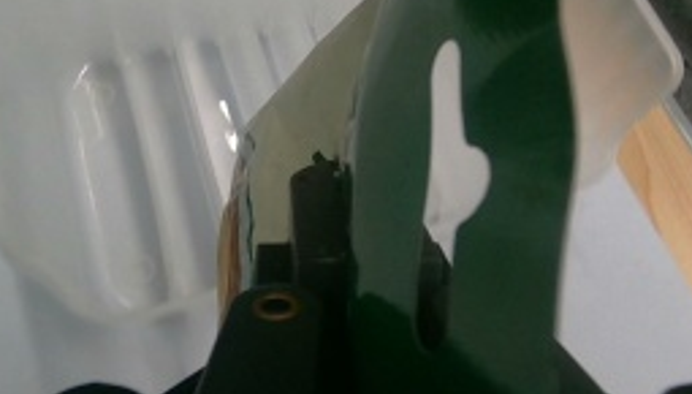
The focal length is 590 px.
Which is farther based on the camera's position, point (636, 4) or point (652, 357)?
point (652, 357)

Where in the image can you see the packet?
(473, 55)

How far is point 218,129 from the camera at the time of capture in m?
0.274

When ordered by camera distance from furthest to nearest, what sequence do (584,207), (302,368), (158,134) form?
1. (584,207)
2. (158,134)
3. (302,368)

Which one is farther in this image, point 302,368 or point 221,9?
point 221,9

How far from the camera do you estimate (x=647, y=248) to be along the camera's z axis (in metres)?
0.296

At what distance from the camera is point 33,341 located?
23.0cm

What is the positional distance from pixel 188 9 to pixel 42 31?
6.5 cm

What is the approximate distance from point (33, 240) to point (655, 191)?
1.018ft

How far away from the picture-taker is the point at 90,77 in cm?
27.3

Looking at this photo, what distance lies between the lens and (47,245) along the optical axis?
243 millimetres

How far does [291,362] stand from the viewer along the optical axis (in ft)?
0.216

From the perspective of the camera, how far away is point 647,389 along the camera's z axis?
27.2 centimetres

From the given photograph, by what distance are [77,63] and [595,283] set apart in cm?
26.5

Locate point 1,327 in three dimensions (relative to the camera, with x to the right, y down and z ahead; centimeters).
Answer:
(-14.0, 5.3, 22.9)

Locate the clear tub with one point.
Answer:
(123, 123)

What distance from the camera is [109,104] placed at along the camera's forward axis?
10.59 inches

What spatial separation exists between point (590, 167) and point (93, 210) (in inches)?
8.50

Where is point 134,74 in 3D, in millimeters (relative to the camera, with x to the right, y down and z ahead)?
(-102, -59, 275)
